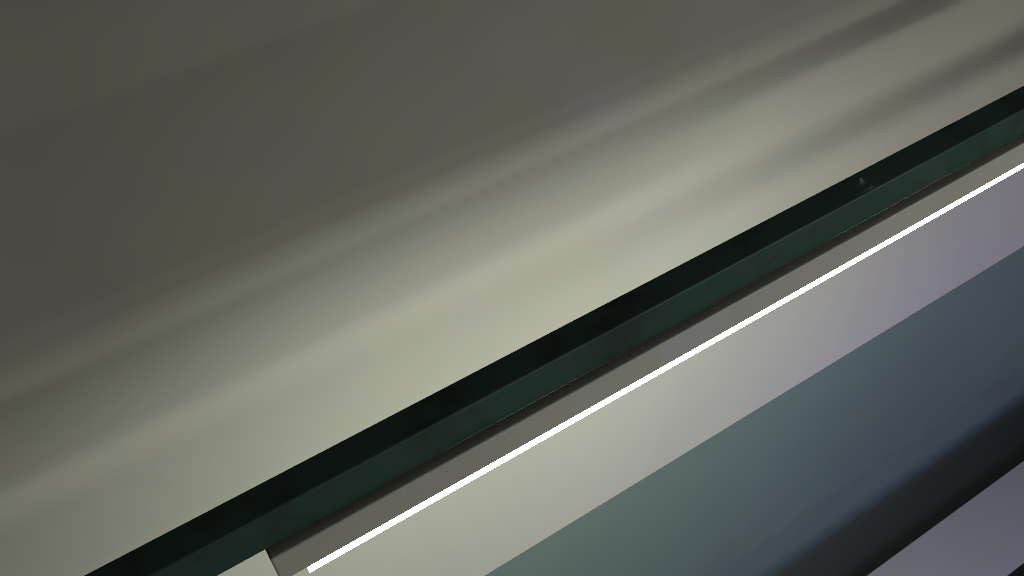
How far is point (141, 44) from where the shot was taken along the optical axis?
88.2 centimetres

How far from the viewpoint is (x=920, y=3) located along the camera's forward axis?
57.22 inches

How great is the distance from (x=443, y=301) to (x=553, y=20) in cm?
38.4

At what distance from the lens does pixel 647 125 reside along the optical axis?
1269 mm

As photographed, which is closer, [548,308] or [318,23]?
[318,23]

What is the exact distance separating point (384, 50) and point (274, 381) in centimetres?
42.4

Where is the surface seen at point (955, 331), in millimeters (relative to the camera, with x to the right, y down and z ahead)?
(968, 95, 2017)

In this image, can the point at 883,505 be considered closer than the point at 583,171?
No

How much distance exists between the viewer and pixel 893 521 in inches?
90.81

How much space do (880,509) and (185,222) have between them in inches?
73.21

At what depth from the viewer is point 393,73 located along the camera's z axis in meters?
1.034

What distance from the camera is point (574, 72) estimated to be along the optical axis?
45.82 inches

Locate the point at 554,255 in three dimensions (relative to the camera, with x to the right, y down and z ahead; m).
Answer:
(0.059, -0.045, 1.289)

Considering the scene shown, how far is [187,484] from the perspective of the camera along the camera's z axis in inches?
44.96

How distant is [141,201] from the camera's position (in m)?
0.951

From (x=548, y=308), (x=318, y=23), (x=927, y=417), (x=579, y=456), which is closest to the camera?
(x=318, y=23)

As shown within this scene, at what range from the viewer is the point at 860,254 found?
32.16 inches

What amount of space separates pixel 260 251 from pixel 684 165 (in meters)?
0.626

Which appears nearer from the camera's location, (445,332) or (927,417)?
(445,332)

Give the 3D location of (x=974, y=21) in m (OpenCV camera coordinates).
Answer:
(0.774, -0.446, 1.547)

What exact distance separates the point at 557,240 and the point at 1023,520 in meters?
1.242

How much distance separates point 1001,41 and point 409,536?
130.9 centimetres

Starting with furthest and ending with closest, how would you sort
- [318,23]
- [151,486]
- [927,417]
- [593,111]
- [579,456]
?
[927,417] → [579,456] → [593,111] → [151,486] → [318,23]
